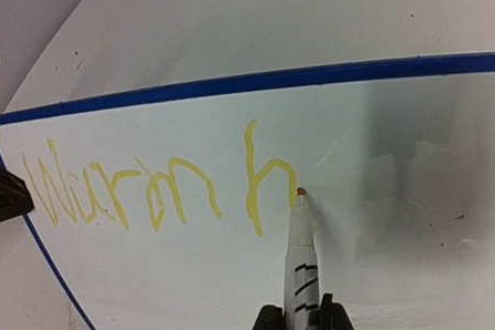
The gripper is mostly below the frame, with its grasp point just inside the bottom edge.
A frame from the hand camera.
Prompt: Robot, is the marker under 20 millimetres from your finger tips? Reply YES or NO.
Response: YES

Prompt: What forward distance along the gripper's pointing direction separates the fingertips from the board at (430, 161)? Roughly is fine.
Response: Looks like 53 millimetres.

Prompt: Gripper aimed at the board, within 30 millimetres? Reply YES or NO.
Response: NO

